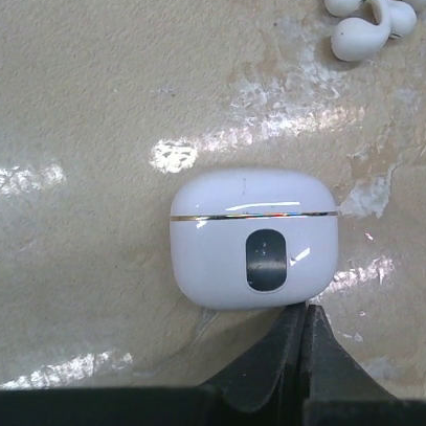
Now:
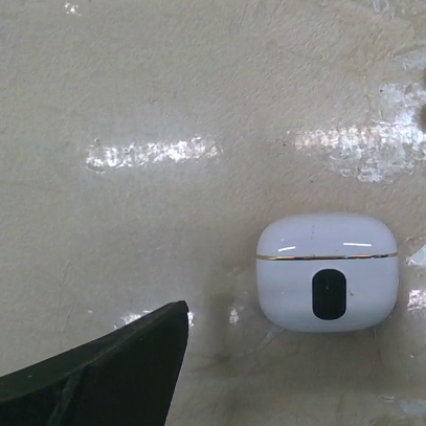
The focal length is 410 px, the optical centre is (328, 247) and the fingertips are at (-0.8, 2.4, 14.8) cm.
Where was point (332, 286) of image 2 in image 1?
[269, 250]
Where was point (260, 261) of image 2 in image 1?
[175, 223]
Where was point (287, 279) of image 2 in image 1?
[214, 244]
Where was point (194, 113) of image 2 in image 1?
[40, 62]
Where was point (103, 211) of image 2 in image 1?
out of view
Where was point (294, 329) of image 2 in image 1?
[226, 308]
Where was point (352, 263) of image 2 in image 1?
[290, 221]
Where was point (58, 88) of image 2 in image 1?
out of view
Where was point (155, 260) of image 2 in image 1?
[21, 265]
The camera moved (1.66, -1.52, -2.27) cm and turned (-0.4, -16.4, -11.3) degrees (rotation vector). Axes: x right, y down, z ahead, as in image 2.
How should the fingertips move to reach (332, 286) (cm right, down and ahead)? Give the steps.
Match in image 1: (269, 250)
Lens distortion: small
With the camera's turn undone = (269, 250) rotated by (0.4, 16.4, 11.3) degrees = (387, 247)
Parallax in x = 387 − 332 = 55 px
Pixels from centre = 387 − 328 = 59 px
Depth = (focal length × move right − pixels from centre × move ahead) / parallax = (410 × 1.66 − 59 × (-2.27)) / 55 = (680.6 − (-133.93)) / 55 = 814.53 / 55 = 14.8 cm
Right of the camera = (x − centre x) × depth / focal length = (332 − 328) × 14.8 / 410 = 0.1 cm
Down from the camera = (y − centre y) × depth / focal length = (286 − 247) × 14.8 / 410 = 1.4 cm
Offset = (right, down, depth) − fingertips = (0.1, 1.4, 14.8) − (-0.8, 2.4, 14.8) = (0.9, -1.0, 0.0) cm
Would closing now pinch that exact spot? maybe
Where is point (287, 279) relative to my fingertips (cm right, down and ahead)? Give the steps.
Match in image 1: (214, 244)
Lens distortion: small
With the camera's turn undone = (214, 244) rotated by (0.4, 16.4, 11.3) degrees = (336, 231)
Parallax in x = 336 − 287 = 49 px
Pixels from centre = 336 − 328 = 8 px
Depth = (focal length × move right − pixels from centre × move ahead) / parallax = (410 × 1.66 − 8 × (-2.27)) / 49 = (680.6 − (-18.16)) / 49 = 698.76 / 49 = 14.3 cm
Right of the camera = (x − centre x) × depth / focal length = (287 − 328) × 14.3 / 410 = -1.4 cm
Down from the camera = (y − centre y) × depth / focal length = (279 − 247) × 14.3 / 410 = 1.1 cm
Offset = (right, down, depth) − fingertips = (-1.4, 1.1, 14.3) − (-0.8, 2.4, 14.8) = (-0.6, -1.3, -0.5) cm
Would closing now pinch that exact spot? maybe
